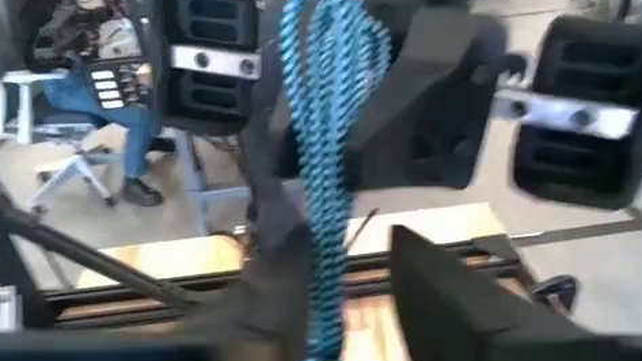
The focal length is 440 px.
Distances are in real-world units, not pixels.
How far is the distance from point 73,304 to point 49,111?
71.75 inches

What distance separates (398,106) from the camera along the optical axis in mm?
117

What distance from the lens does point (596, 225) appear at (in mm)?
2045

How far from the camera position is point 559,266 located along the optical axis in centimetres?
185.2

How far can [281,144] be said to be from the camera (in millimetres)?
107

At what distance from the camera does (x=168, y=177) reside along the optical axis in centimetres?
266.4

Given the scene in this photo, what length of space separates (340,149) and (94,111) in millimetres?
2336

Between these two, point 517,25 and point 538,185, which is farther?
point 517,25

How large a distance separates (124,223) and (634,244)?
2.430 m

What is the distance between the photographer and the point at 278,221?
23.11 inches

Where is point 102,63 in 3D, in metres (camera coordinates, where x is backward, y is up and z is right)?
(-1.821, 0.496, -0.923)

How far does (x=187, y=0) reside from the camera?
17.4cm

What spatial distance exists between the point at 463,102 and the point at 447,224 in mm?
684

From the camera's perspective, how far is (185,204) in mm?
2410

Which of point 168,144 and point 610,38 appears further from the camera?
point 168,144

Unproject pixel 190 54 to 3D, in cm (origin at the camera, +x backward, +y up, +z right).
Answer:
(-17.8, 5.2, -5.4)

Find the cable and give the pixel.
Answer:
(322, 141)

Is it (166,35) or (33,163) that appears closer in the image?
(166,35)
